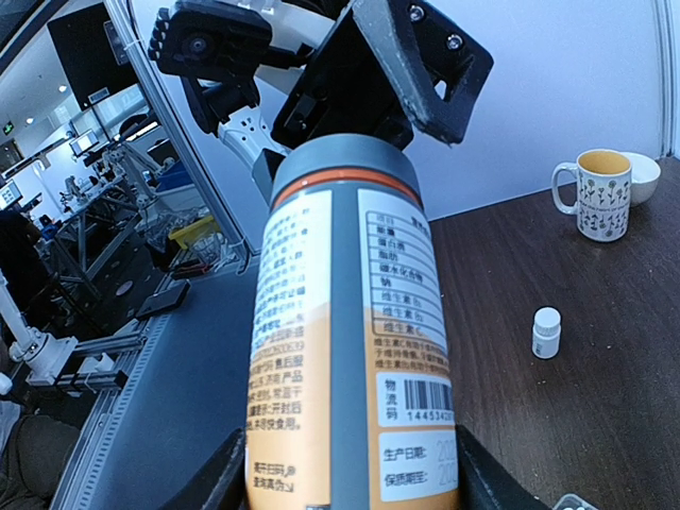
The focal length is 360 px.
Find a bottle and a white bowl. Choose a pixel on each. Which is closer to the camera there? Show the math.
Bottle: pixel (351, 427), depth: about 6.0 cm
White bowl: pixel (645, 175), depth: about 45.4 cm
Comparison: 6.0 < 45.4
Answer: bottle
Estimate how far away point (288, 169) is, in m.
0.100
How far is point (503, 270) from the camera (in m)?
0.502
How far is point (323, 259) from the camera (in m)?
0.077
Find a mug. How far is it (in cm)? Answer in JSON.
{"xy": [593, 188], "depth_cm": 41.6}
